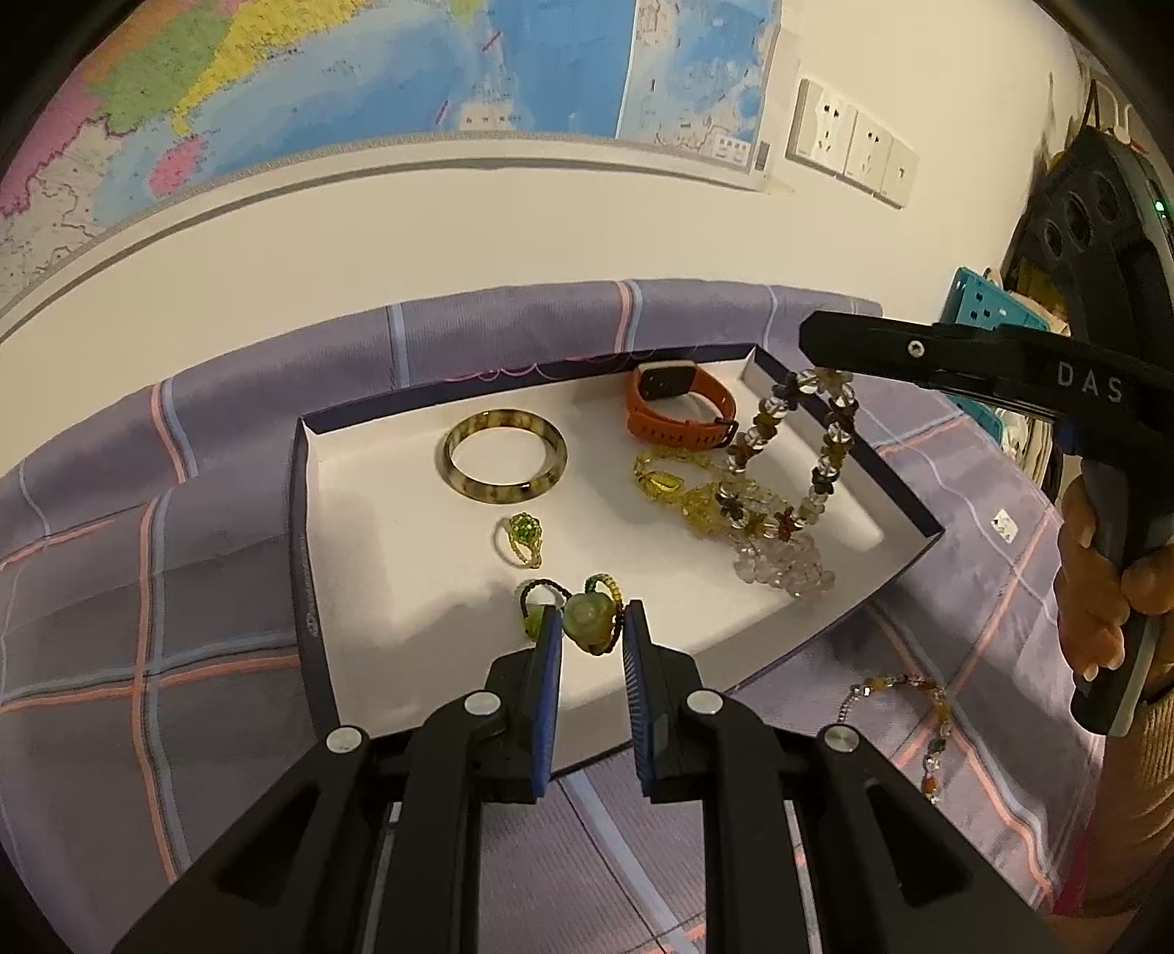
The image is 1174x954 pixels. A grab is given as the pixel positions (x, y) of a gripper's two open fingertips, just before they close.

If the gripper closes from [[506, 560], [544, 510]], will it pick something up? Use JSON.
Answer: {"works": true}

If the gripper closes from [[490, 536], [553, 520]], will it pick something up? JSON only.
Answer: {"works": true}

